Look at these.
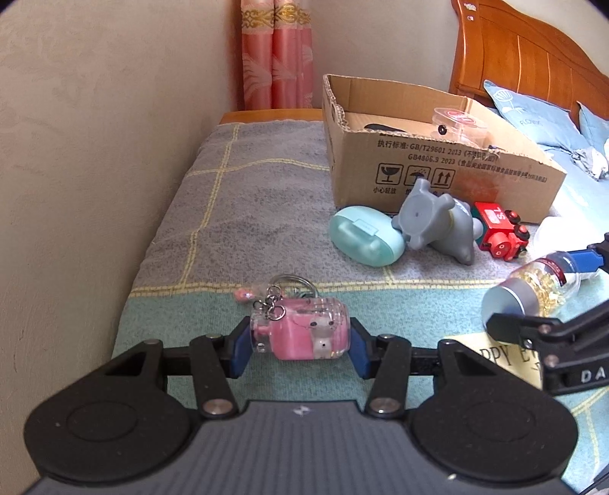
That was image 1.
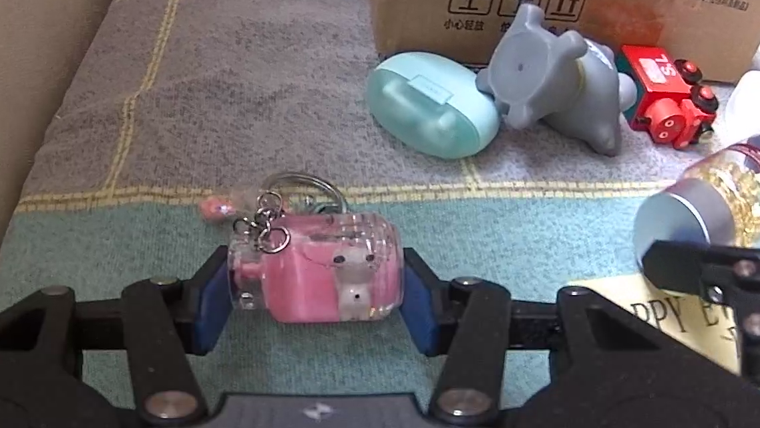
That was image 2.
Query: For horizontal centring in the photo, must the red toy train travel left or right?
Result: Left
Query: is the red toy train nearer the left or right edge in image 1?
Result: Right
